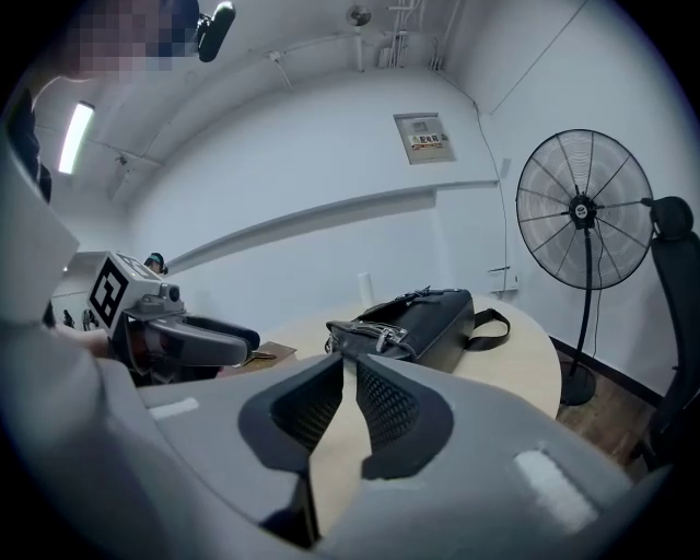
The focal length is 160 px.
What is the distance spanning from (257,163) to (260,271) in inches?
39.06

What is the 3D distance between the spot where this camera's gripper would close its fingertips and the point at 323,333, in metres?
0.50

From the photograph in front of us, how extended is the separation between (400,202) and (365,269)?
635 mm

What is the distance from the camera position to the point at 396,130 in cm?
109.8

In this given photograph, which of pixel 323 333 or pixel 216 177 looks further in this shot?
pixel 216 177

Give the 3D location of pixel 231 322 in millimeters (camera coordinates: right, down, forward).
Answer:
(-1278, 500, 1514)

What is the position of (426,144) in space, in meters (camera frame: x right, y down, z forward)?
(0.634, -1.101, 1.110)

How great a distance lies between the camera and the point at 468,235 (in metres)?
1.19

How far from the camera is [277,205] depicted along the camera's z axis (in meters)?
1.22

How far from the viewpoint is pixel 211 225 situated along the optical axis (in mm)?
1292

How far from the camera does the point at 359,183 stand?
45.90 inches

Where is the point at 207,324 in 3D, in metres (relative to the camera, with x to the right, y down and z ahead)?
(-0.172, 0.059, 0.158)

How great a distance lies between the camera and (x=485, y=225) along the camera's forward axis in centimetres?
113.5

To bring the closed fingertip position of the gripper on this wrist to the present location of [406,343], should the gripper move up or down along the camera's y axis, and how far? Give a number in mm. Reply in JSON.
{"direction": "down", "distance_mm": 35}

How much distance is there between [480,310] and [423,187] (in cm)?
108.3

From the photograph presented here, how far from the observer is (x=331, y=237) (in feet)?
4.44

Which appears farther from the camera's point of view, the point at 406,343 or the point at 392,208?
the point at 392,208

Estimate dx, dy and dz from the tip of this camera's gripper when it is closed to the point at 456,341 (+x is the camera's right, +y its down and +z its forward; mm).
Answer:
(201, 69, 155)

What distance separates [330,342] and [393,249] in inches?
43.53

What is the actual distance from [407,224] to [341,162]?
732mm

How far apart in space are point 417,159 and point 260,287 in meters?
1.76

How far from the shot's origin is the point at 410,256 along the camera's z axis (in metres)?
1.33

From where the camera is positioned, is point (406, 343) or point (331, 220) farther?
point (331, 220)

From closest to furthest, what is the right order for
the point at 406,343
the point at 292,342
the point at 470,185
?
the point at 406,343 → the point at 292,342 → the point at 470,185

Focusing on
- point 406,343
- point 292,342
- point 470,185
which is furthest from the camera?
point 470,185

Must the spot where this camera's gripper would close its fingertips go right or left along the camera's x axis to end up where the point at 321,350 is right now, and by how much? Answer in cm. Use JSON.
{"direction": "left", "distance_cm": 7.9}

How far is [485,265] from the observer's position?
3.871 feet
